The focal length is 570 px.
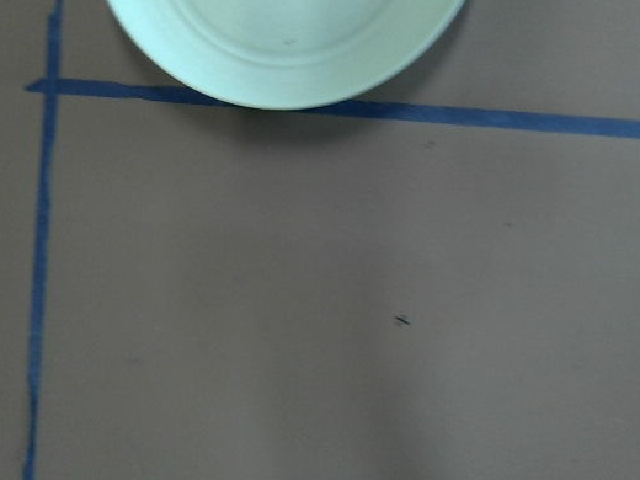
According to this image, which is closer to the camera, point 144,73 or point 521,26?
point 521,26

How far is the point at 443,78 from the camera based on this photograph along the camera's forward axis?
338 mm

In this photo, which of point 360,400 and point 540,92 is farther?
point 360,400

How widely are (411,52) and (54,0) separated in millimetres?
235

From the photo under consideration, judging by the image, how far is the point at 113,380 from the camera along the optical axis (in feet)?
1.23

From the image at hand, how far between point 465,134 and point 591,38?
0.09 m

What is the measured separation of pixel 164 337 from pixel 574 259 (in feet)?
0.85

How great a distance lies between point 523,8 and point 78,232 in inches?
12.17

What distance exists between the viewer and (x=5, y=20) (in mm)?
373

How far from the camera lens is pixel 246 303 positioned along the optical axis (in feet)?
1.19

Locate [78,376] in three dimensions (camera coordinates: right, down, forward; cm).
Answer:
(-16.1, 9.1, 37.9)

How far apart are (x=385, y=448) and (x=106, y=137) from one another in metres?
0.27

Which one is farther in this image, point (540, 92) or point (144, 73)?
point (144, 73)

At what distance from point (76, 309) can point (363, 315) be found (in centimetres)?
19.0

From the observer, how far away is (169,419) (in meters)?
0.37

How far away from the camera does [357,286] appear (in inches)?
13.86

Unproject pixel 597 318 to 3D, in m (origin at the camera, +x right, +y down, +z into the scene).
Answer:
(0.163, 0.046, 0.334)

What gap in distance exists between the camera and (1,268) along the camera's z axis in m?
0.38

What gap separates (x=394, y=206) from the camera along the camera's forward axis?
1.136 feet

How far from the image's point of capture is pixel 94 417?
0.38 meters

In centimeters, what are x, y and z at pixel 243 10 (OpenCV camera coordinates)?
(-4.7, -13.9, 34.5)
